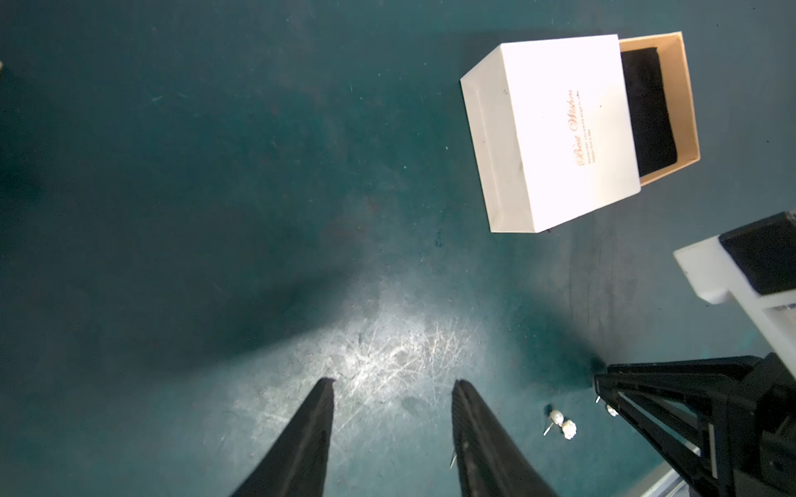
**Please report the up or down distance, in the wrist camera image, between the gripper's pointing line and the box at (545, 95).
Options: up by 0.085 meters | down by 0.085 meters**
up by 0.085 meters

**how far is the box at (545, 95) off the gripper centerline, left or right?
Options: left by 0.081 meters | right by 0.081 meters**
right by 0.081 meters

